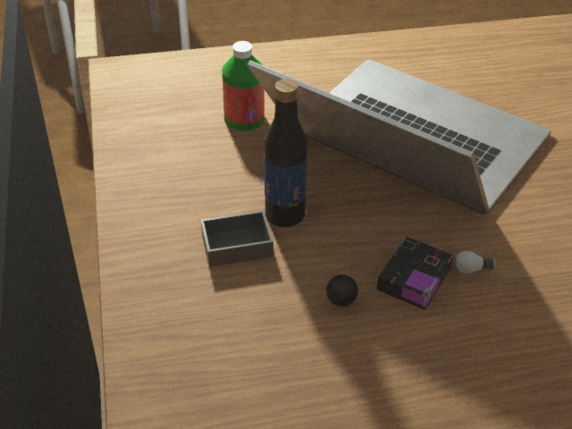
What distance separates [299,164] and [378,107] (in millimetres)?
319

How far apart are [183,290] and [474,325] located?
0.393 metres

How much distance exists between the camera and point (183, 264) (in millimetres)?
1286

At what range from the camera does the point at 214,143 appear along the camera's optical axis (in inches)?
58.30

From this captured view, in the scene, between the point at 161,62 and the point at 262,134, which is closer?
the point at 262,134

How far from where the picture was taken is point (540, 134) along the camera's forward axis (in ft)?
4.875

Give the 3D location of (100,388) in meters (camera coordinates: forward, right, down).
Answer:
(2.259, -0.458, 0.429)

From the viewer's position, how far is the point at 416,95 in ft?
5.122

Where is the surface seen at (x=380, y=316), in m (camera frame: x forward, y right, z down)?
(1.219, 0.126, 0.136)

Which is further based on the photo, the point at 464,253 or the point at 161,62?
the point at 161,62

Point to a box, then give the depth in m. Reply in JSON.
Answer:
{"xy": [415, 273], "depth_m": 1.239}

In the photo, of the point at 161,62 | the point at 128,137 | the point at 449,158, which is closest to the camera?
the point at 449,158

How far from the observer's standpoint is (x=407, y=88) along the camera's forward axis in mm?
1574

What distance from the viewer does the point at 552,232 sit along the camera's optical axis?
133.8 cm

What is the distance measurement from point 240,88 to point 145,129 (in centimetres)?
18.1

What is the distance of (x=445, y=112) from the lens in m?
1.527

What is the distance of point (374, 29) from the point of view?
3.463 m

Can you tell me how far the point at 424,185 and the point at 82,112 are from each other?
1922mm

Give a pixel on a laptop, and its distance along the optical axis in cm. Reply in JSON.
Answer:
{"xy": [413, 148], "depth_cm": 125.2}
